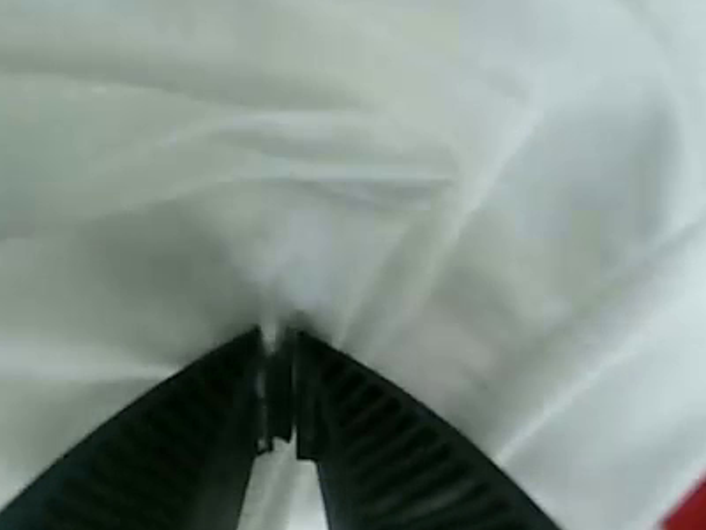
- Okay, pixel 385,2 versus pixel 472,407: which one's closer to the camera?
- Pixel 385,2.
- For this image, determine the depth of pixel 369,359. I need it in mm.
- 131 mm.
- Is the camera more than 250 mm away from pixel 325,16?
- No.
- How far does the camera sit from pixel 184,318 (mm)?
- 127 mm.
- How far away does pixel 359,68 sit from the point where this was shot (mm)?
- 105 mm.
